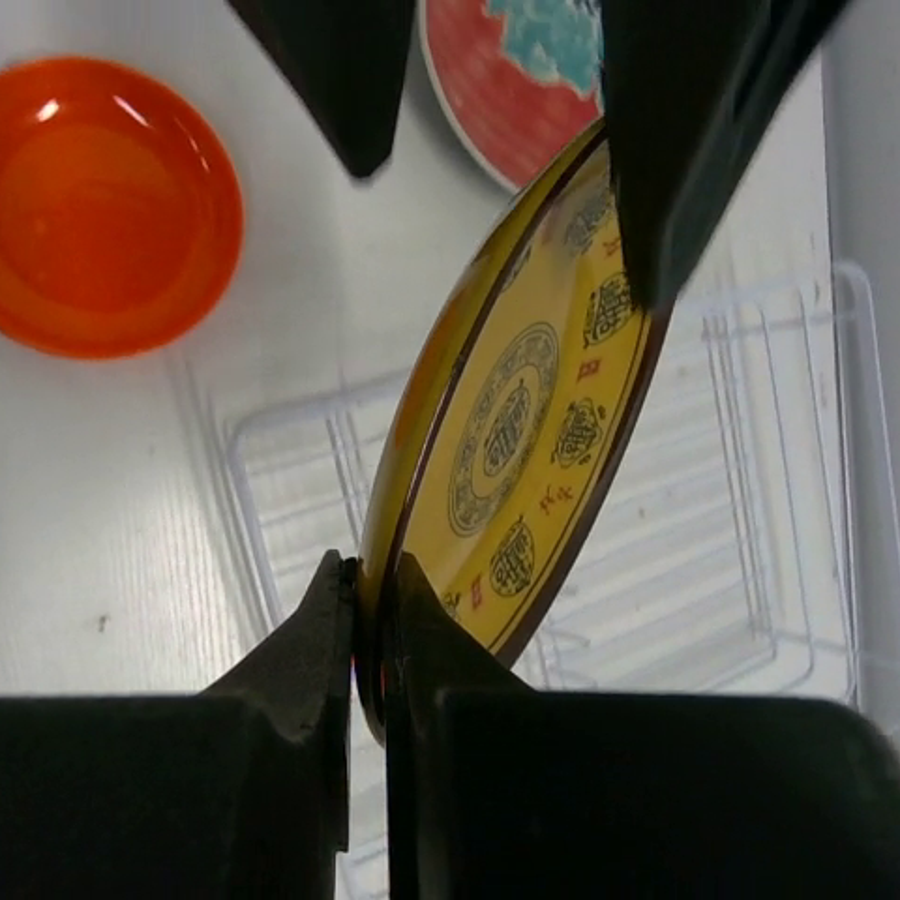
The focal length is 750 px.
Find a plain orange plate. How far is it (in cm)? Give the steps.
Position in the image: (79, 195)
Opposite edges: (82, 59), (82, 357)
Size in pixels = 357 - 59 = 298 px
Physical size ≈ 15.0 cm
Depth = focal length · physical size / size in pixels = 750 · 15.0 / 298 = 37.8 cm
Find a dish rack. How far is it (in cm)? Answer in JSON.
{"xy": [730, 572], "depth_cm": 57.2}
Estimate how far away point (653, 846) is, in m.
0.03
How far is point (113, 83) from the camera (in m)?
0.38
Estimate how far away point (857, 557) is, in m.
0.63
